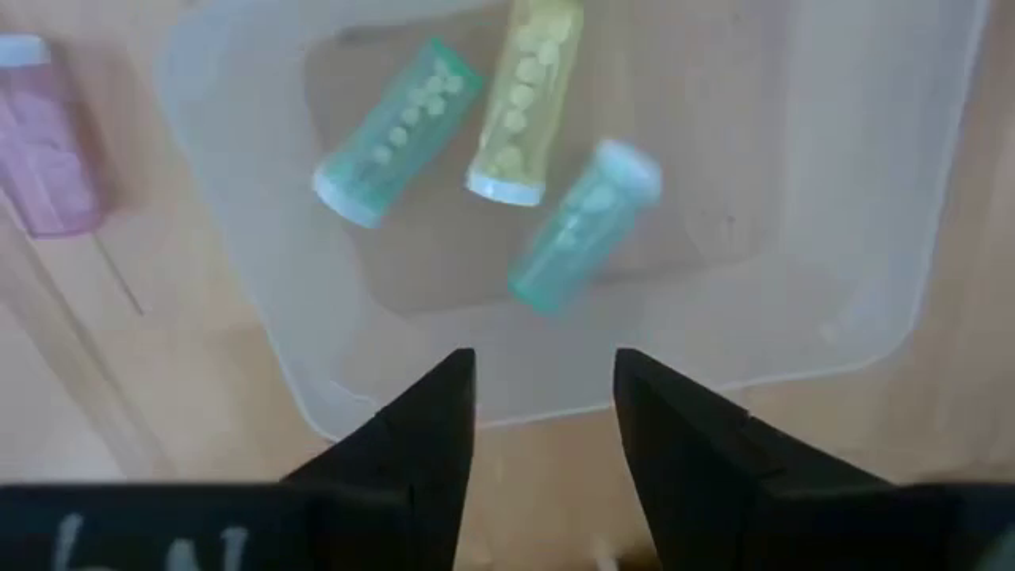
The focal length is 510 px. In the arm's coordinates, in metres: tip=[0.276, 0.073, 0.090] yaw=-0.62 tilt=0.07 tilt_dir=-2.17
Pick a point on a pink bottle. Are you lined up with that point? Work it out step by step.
Pink bottle: pixel (48, 181)
Where the gripper would land: (534, 228)
Gap right in the picture ≈ -0.170 m
Gap up in the picture ≈ 0.021 m
Picture right, in the arm's axes = (cos(yaw), sin(yaw)) = (cos(-0.62), sin(-0.62)) = (0.814, -0.581)
Picture up, in the arm's axes = (-sin(yaw), cos(yaw)) = (0.581, 0.814)
Move = gap right * picture right + gap up * picture up = -0.170 * (0.814, -0.581) + 0.021 * (0.581, 0.814) = (-0.126, 0.116) m
Target = tip + move = (0.276, 0.073) + (-0.126, 0.116) = (0.150, 0.189) m
Length of the move = sqrt((-0.126)^2 + 0.116^2) = 0.171 m
Lined up (within 0.02 m)? 0.171 >= 0.02, so no
